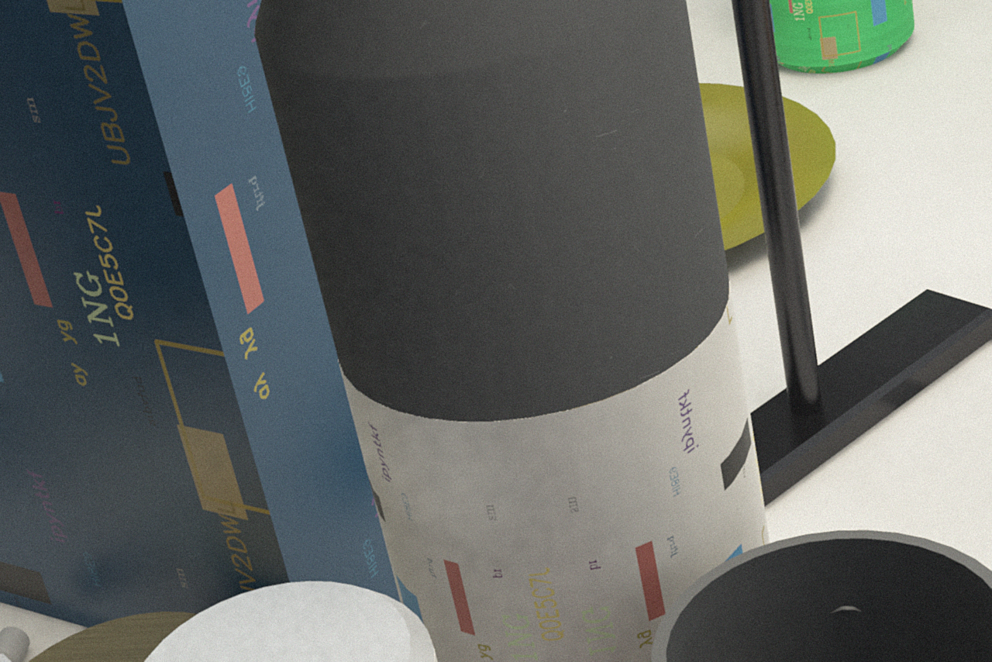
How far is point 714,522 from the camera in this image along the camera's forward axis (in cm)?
47.3

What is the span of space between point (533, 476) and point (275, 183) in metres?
0.162

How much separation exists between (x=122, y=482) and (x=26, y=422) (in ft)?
0.119

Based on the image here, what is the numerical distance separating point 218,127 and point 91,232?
0.157 feet

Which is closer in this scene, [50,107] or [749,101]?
[50,107]

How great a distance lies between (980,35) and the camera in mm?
944

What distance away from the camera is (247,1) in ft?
1.842

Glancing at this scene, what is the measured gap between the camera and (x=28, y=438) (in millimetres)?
644

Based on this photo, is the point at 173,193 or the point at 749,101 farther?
the point at 749,101

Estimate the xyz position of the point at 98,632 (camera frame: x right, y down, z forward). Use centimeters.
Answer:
(-11.3, 8.6, 61.7)

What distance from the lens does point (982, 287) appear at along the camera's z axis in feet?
2.491

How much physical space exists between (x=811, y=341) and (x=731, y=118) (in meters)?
0.234

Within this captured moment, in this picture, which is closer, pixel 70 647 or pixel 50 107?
pixel 50 107

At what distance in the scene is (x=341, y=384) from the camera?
2.021 ft

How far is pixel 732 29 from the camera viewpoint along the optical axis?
1002 mm

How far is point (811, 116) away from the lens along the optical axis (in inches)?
34.27

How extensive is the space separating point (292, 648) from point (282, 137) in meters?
0.105

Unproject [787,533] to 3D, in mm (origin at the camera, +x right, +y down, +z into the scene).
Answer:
(88, 61, 656)

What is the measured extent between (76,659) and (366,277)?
8.56 inches

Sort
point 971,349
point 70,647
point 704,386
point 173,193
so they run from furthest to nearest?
point 971,349 > point 70,647 > point 173,193 > point 704,386

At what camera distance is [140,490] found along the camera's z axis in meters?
0.626

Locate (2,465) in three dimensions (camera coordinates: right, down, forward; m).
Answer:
(-0.150, 0.041, 0.659)

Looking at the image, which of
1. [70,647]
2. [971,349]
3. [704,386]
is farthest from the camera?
[971,349]
